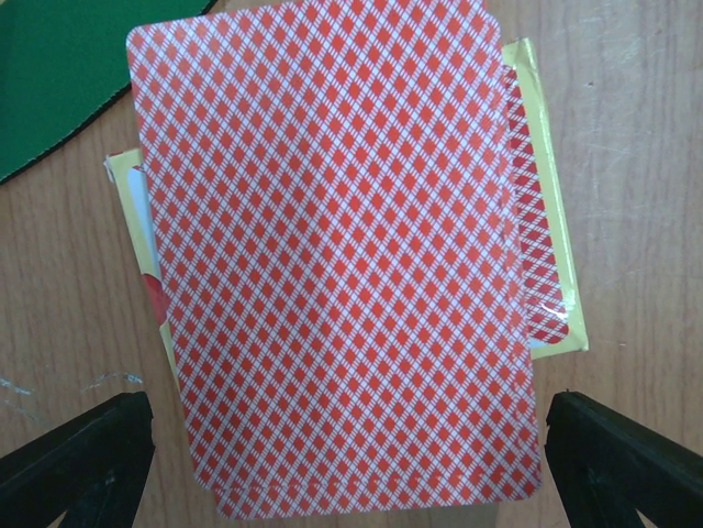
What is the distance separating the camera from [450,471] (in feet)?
0.265

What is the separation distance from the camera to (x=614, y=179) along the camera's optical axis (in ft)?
0.340

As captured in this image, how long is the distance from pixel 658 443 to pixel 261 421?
67 millimetres

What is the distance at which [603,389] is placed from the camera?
0.361ft

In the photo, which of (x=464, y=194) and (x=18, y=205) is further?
(x=18, y=205)

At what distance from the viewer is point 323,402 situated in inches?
3.18

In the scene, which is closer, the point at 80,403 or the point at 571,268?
the point at 571,268

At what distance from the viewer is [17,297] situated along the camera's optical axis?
0.120 meters

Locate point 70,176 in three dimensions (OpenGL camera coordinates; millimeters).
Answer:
(-74, 24, -114)

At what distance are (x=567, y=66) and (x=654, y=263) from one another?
0.172ft

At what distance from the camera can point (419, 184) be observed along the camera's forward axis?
0.075 m

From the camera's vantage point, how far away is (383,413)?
8.0 cm

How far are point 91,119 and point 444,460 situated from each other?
117 mm

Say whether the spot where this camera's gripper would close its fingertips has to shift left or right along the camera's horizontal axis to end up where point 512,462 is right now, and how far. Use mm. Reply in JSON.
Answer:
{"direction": "right", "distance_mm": 30}

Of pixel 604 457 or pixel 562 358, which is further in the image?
pixel 562 358

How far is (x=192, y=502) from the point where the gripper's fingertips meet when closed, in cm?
6.4

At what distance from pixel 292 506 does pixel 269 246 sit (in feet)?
0.169

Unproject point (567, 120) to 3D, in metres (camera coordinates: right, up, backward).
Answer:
(0.053, 0.035, -0.103)

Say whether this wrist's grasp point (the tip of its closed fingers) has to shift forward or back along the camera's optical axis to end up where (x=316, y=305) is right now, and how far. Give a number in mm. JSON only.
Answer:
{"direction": "back", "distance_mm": 17}

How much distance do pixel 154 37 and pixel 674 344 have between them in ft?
0.444

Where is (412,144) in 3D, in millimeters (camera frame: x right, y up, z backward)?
(11, 21, -74)

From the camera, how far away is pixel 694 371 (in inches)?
4.24

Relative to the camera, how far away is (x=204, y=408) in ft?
0.271

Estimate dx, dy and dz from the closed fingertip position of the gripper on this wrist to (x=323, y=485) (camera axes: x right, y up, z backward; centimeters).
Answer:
(-0.5, -0.8, 1.2)
